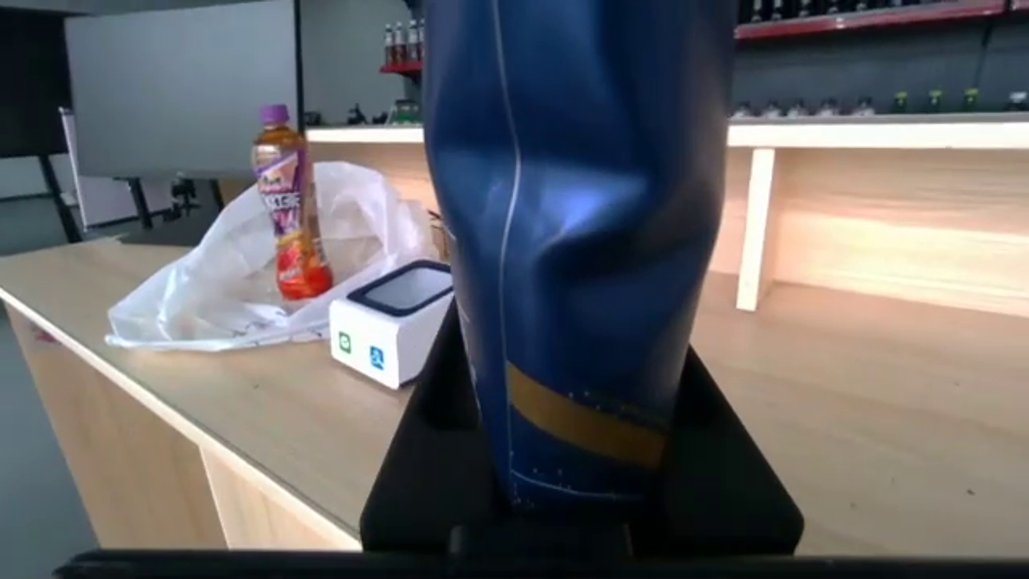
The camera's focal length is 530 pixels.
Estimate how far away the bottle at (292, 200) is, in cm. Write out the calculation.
Physical span ≈ 5.2 cm
Opposite edges: (266, 206), (313, 196)
Span in pixels = sqrt((313 - 266)^2 + (206 - 196)^2) = 48 px
Distance = focal length * physical span / span in pixels = 530 * 5.2 / 48 = 57.4 cm
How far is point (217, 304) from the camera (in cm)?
58.5
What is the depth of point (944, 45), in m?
1.340
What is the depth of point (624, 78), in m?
0.045
